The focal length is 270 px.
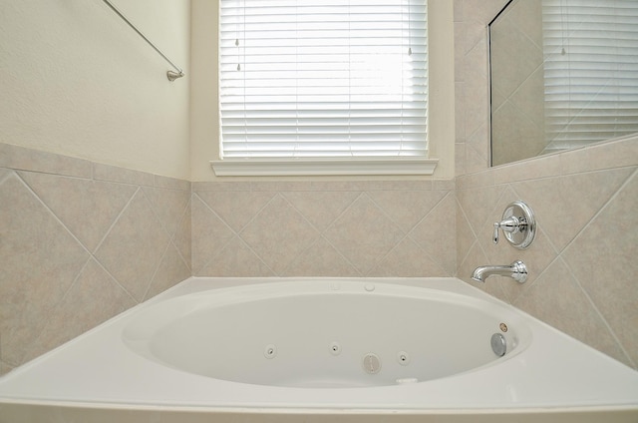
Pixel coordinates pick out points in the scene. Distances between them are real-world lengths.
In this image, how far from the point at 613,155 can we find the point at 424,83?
34.6 inches

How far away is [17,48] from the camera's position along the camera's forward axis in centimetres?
54

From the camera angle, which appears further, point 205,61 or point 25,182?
point 205,61

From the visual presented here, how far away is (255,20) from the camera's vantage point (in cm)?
129

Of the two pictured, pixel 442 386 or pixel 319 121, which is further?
pixel 319 121

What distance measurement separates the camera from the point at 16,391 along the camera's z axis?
45cm

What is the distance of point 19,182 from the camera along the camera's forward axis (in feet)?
1.76

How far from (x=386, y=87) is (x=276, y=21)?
604 mm

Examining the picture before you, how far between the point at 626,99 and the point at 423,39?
0.86 metres

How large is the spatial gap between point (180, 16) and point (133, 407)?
143cm

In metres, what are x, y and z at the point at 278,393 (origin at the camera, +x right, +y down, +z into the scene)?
(-0.07, 0.30, 0.45)

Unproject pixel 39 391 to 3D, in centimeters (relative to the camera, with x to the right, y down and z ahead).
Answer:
(-47, 30, 45)

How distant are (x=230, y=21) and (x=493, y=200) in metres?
1.39

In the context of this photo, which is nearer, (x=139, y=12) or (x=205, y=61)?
(x=139, y=12)

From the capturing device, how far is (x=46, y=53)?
594mm

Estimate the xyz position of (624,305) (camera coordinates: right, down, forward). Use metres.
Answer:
(0.61, 0.19, 0.54)

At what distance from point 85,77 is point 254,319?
89cm

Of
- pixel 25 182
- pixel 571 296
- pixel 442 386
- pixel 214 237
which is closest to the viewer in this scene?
pixel 442 386

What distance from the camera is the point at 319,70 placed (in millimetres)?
1283

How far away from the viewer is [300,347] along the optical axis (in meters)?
1.04

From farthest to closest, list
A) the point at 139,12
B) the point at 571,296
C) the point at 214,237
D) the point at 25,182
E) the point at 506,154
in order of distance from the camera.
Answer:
the point at 214,237 → the point at 506,154 → the point at 139,12 → the point at 571,296 → the point at 25,182

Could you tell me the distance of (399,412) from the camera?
15.9 inches

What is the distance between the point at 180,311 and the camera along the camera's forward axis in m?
0.92
